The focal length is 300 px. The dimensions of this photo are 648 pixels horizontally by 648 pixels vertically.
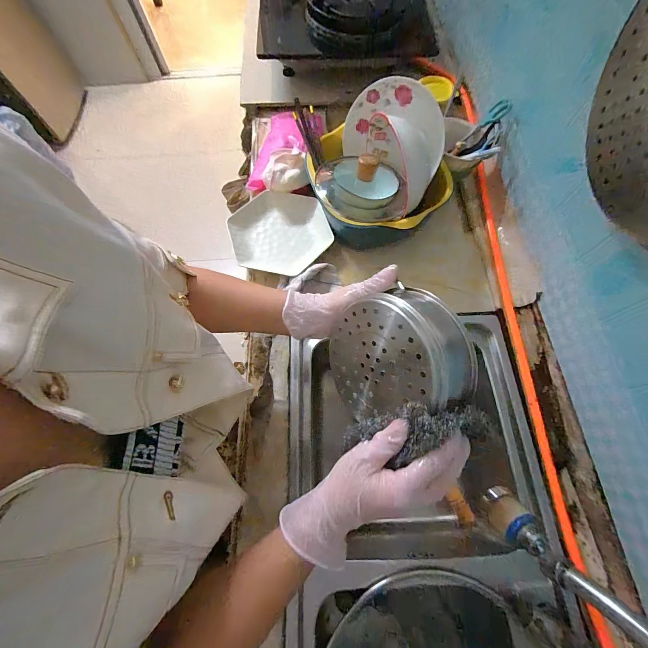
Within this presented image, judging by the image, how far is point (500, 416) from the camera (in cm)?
54.0

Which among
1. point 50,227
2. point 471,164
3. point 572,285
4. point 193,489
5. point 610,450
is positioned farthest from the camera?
point 471,164

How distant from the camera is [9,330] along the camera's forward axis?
0.521 ft

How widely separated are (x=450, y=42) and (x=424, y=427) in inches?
41.25

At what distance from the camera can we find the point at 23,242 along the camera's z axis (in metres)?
0.184

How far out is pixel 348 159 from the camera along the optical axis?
1.943 feet

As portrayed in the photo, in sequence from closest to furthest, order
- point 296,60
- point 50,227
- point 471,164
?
point 50,227 → point 471,164 → point 296,60

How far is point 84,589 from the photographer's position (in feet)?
0.568

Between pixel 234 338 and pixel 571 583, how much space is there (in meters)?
0.524

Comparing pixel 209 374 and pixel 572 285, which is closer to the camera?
pixel 209 374

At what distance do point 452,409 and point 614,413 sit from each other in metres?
0.331

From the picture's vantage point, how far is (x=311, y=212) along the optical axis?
64.9 centimetres

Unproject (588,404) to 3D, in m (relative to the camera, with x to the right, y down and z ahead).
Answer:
(0.408, 0.124, 0.465)

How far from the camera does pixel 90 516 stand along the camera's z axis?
19.1 centimetres

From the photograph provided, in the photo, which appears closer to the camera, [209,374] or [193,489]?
[193,489]

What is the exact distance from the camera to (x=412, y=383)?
0.288 meters

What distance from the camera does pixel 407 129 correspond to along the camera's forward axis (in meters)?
0.531

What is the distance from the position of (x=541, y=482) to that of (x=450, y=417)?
357mm

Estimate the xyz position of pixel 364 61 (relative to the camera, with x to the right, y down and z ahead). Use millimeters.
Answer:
(103, -671, 769)

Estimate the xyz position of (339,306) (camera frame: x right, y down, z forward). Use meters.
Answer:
(0.019, -0.021, 0.363)

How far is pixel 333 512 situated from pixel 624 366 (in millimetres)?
441

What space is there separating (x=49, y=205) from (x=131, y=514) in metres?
0.216

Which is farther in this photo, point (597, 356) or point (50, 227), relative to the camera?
point (597, 356)
